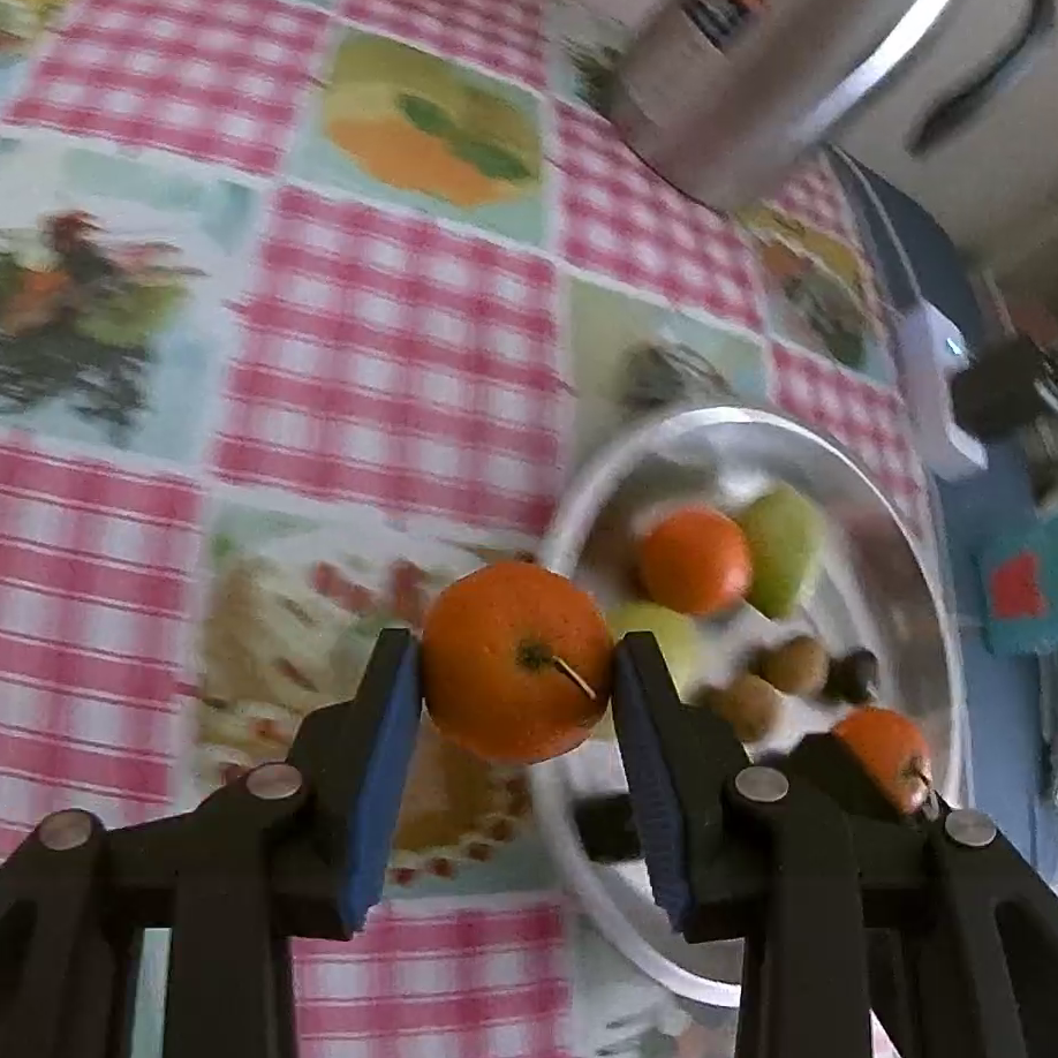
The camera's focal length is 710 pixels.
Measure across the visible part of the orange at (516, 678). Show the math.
Physical span ≈ 3.6 cm
Edge pixels: (516, 561), (516, 762)
Span in the image = 762 - 561 = 201 px
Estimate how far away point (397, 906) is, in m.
0.177
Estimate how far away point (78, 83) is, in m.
0.221
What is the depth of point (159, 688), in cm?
17.3
